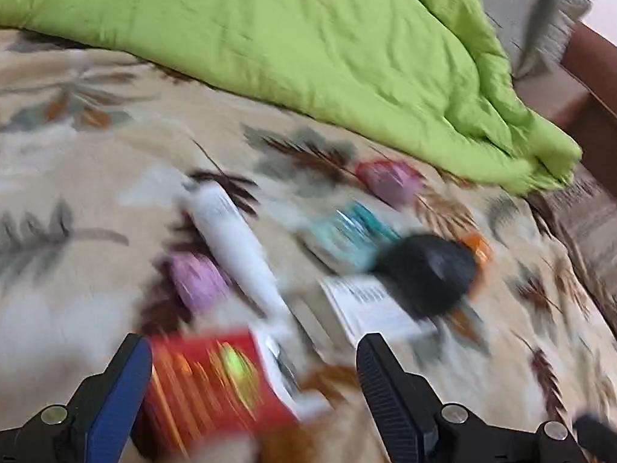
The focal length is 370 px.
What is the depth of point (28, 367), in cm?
14.6
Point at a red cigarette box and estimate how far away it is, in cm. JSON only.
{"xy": [216, 391], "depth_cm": 16.0}
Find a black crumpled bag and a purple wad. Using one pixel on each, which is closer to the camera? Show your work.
Black crumpled bag: at (428, 270), depth ≈ 24.2 cm
Purple wad: at (198, 285), depth ≈ 20.3 cm
Compare the depths: 20.3 < 24.2
Answer: purple wad
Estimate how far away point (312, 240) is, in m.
0.281
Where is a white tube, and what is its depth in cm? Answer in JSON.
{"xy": [234, 252], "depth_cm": 23.0}
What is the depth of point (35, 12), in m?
0.312
